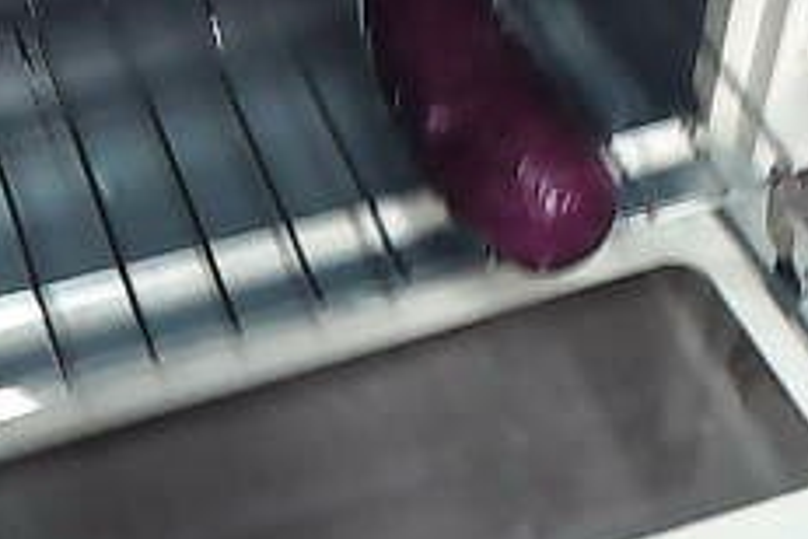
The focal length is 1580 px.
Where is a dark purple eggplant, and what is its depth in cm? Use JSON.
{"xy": [505, 152], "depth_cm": 39.3}
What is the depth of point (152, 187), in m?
0.504
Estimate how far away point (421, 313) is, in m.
0.463
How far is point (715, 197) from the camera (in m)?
0.480
